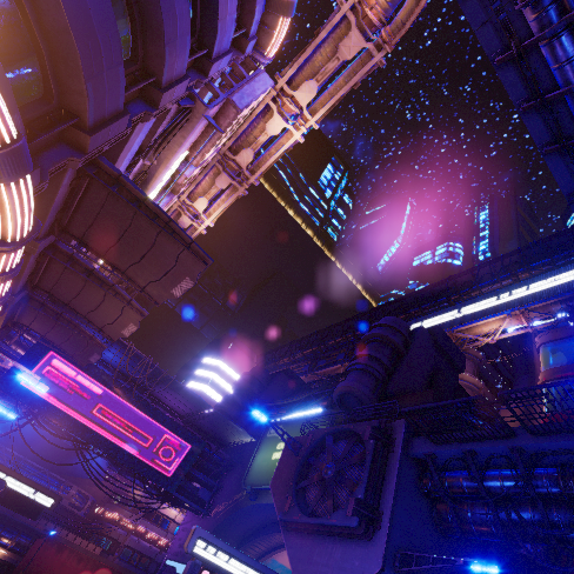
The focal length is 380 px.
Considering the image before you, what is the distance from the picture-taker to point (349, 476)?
13982 mm

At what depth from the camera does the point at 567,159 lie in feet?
39.2

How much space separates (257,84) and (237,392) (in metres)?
27.9

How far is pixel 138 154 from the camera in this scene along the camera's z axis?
16443 millimetres

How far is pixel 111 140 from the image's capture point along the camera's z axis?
9.85m

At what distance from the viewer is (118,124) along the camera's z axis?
31.6 ft

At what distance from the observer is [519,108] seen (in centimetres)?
1149

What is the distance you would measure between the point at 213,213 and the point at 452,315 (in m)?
34.2

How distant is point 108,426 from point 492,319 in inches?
1563

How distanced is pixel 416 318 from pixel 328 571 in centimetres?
4679

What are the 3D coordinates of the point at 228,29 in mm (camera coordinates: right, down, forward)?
(-1888, -8244, 13069)

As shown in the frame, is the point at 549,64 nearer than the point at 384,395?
Yes

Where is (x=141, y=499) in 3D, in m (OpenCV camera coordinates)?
(-18.40, 27.02, 45.38)

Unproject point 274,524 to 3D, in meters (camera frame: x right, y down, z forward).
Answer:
(-0.91, 17.60, 26.31)

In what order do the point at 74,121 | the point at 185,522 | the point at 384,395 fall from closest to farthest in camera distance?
the point at 74,121
the point at 384,395
the point at 185,522

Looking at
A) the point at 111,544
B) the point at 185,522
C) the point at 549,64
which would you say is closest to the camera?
the point at 549,64

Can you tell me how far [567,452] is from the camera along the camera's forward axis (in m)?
10.9

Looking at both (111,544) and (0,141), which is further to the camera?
(111,544)

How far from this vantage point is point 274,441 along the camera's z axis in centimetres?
2815

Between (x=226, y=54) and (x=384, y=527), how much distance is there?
16983 mm

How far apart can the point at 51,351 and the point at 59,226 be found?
16213mm

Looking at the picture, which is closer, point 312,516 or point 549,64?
point 549,64

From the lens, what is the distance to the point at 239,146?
22.0m
